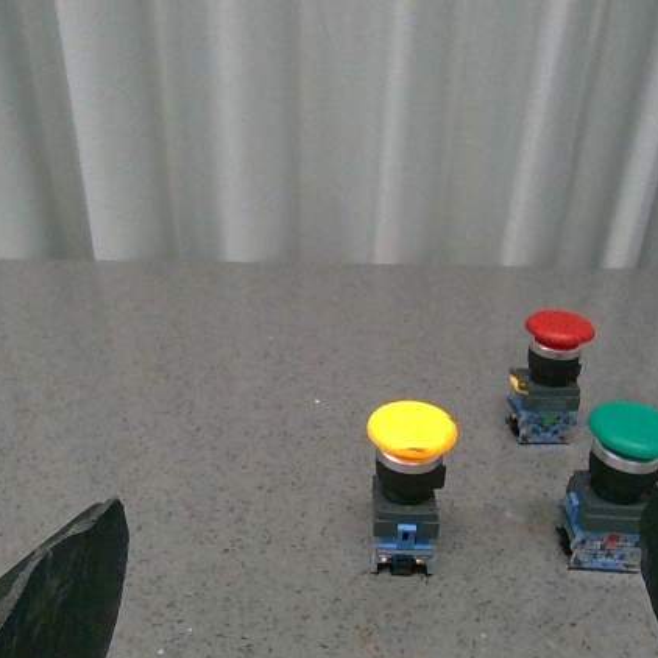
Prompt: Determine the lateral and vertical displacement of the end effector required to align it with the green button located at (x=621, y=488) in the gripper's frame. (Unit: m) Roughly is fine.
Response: right by 0.13, down by 0.11

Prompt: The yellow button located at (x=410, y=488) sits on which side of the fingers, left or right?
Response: right

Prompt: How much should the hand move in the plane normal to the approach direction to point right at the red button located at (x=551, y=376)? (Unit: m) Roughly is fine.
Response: right by 0.13, down by 0.11

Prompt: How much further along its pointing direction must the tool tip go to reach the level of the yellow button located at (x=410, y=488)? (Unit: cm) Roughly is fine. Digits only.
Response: 13

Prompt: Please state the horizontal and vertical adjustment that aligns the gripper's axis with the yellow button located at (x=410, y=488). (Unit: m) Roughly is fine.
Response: right by 0.03, down by 0.11

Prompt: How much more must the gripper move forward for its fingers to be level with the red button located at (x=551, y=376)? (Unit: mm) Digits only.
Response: 238

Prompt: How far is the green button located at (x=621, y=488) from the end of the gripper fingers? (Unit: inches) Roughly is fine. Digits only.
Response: 8

